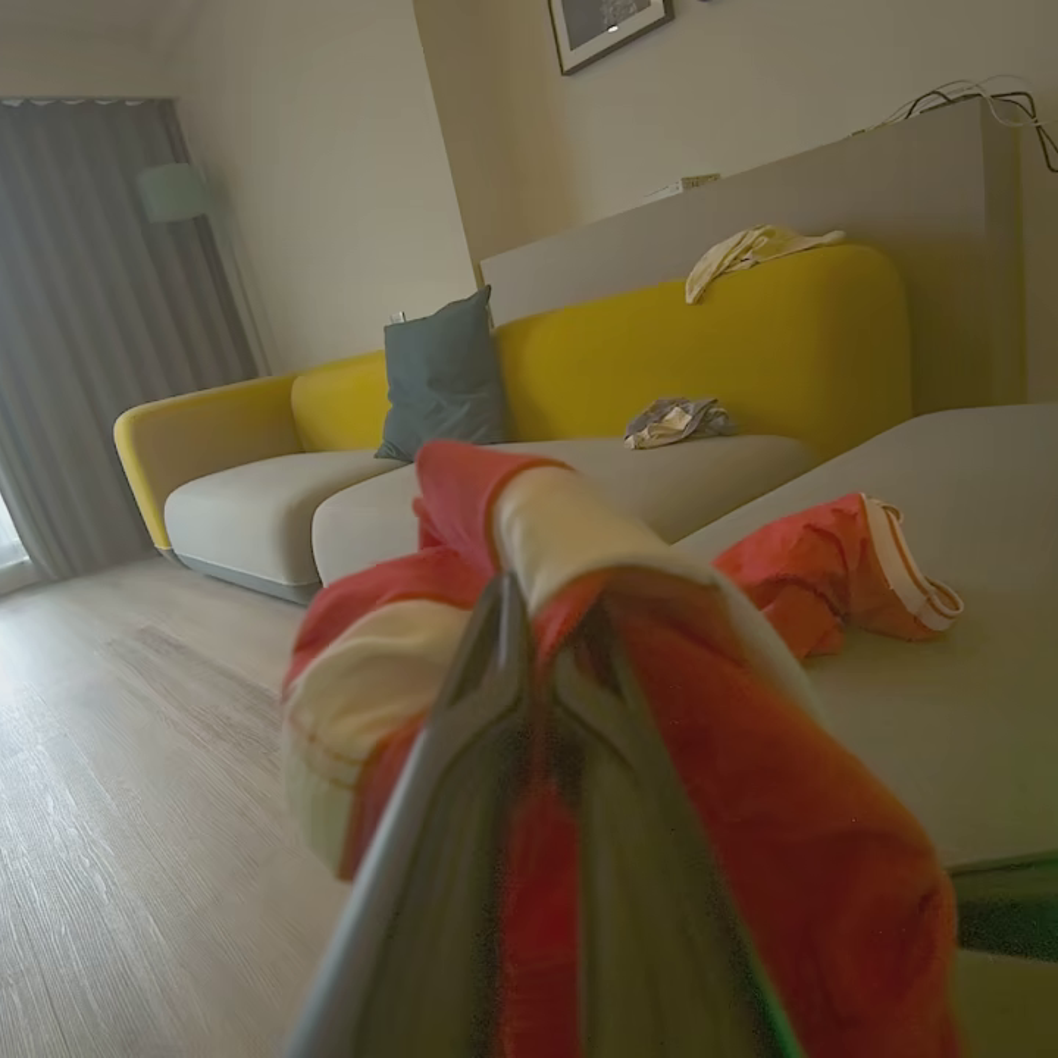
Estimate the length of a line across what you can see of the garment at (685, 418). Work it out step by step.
Real size ≈ 18.7 cm
Edges: (627, 428), (725, 412)
Size in pixels = sqrt((725 - 627)^2 + (428 - 412)^2) = 99 px
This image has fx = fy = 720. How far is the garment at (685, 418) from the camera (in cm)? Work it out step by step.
Depth = focal length * real size / size in pixels = 720 * 18.7 / 99 = 136.0 cm
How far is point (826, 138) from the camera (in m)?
1.679
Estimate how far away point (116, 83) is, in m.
2.899
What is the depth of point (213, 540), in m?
2.201
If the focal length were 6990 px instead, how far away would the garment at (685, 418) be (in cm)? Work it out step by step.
Depth = focal length * real size / size in pixels = 6990 * 18.7 / 99 = 1320.3 cm
